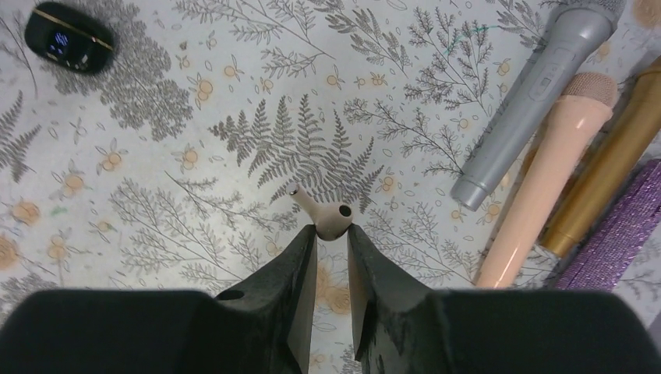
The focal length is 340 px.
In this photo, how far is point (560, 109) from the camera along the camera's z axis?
1.024 feet

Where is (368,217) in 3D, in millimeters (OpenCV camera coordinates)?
(33, 26, 321)

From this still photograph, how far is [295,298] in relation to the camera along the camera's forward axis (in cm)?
8.1

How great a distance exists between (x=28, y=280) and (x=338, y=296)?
263mm

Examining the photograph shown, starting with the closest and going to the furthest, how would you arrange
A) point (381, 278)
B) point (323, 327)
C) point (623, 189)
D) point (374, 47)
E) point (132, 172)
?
point (381, 278)
point (132, 172)
point (374, 47)
point (323, 327)
point (623, 189)

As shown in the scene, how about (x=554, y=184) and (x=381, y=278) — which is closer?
(x=381, y=278)

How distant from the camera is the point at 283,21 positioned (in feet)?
0.948

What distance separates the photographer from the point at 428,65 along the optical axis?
0.315 meters

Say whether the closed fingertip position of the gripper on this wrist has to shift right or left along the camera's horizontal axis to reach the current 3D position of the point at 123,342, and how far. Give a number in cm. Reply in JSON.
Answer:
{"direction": "left", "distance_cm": 1.8}

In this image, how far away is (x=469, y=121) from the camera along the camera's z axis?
0.328 meters

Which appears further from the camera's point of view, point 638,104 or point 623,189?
point 623,189

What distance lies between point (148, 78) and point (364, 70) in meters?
0.184

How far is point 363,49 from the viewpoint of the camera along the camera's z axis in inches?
11.93

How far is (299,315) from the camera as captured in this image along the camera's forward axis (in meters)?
0.087

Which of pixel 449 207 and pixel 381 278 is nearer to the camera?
pixel 381 278

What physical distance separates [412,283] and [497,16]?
335 mm

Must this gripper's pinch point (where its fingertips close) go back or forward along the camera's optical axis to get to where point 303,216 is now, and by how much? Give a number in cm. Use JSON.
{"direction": "forward", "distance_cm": 16.0}

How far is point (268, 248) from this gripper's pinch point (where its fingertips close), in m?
0.172

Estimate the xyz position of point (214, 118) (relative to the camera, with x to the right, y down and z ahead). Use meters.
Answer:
(-0.102, -0.062, 0.288)

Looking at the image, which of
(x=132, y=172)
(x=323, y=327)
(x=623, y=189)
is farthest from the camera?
(x=623, y=189)

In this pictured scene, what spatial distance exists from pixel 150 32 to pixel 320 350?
32.1 cm

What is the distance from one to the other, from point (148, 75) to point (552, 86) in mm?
349

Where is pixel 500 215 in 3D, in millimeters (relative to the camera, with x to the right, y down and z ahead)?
(171, 25, 345)

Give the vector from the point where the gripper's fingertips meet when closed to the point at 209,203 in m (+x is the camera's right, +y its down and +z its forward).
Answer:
(-0.108, -0.007, 0.145)

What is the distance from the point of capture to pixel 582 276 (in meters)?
0.333

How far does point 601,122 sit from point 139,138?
406 mm

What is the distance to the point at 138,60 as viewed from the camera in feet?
0.895
